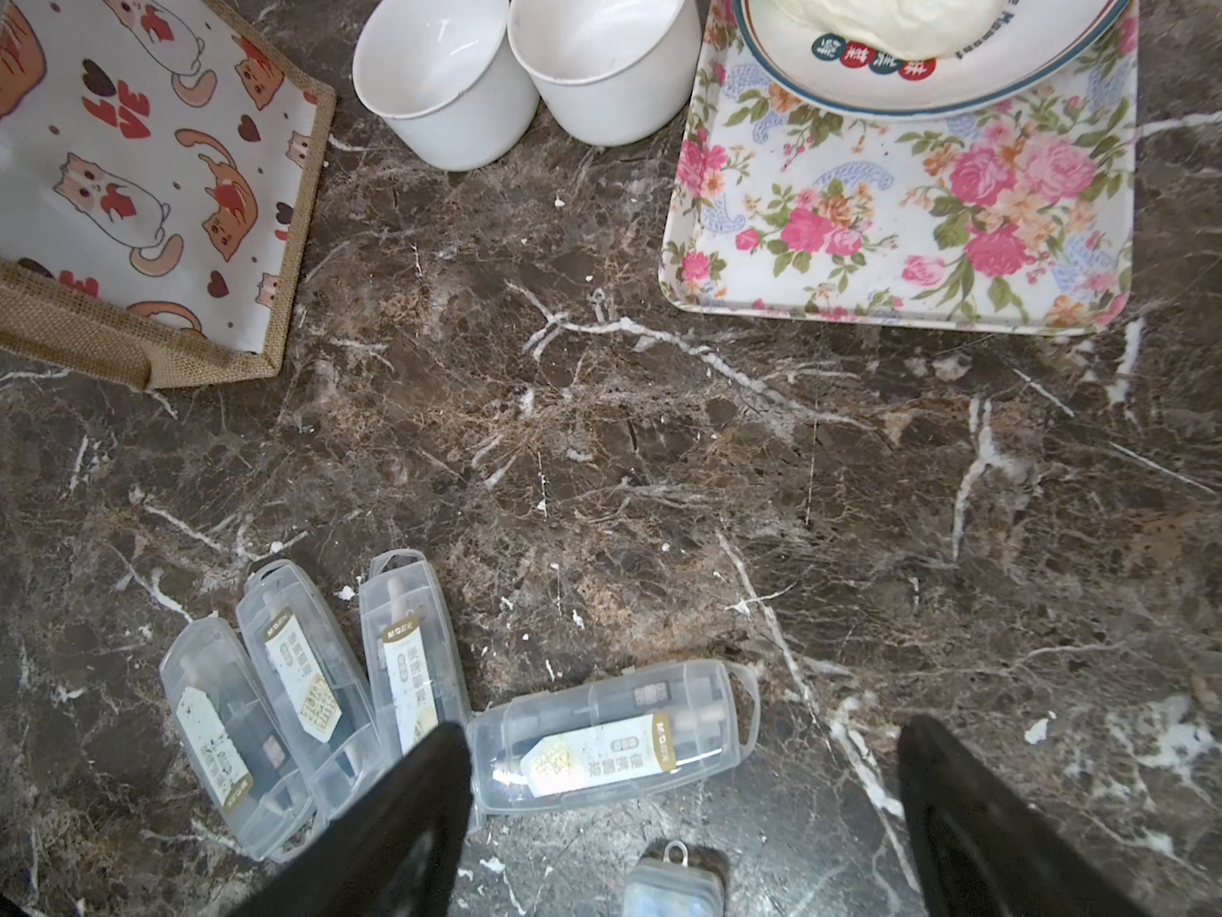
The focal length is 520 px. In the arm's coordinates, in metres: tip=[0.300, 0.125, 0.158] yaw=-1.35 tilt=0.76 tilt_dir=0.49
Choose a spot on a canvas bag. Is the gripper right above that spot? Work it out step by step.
Canvas bag: at (139, 125)
Where the gripper would land: (766, 663)
Gap right in the image ≈ -0.326 m
Gap up in the image ≈ 0.258 m
Image right, in the arm's axes = (cos(yaw), sin(yaw)) = (cos(-1.35), sin(-1.35)) = (0.219, -0.976)
Image up, in the arm's axes = (-sin(yaw), cos(yaw)) = (0.976, 0.219)
Move = gap right × image right + gap up × image up = -0.326 × (0.219, -0.976) + 0.258 × (0.976, 0.219) = (0.180, 0.375) m
Target = tip + move = (0.300, 0.125) + (0.180, 0.375) = (0.480, 0.500) m
Length of the move = √(0.180² + 0.375²) = 0.416 m
Lined up (within 0.02 m)? 0.416 ≥ 0.02, so no
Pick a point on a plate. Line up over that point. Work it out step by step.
Plate: at (832, 71)
Where the gripper would land: (766, 663)
Gap right in the image ≈ 0.046 m
Gap up in the image ≈ 0.285 m
Image right, in the arm's axes = (cos(yaw), sin(yaw)) = (cos(-1.35), sin(-1.35)) = (0.219, -0.976)
Image up, in the arm's axes = (-sin(yaw), cos(yaw)) = (0.976, 0.219)
Move = gap right × image right + gap up × image up = 0.046 × (0.219, -0.976) + 0.285 × (0.976, 0.219) = (0.288, 0.018) m
Target = tip + move = (0.300, 0.125) + (0.288, 0.018) = (0.588, 0.143) m
Length of the move = √(0.288² + 0.018²) = 0.289 m
Lined up to begin with (within 0.02 m)? 0.289 ≥ 0.02, so no
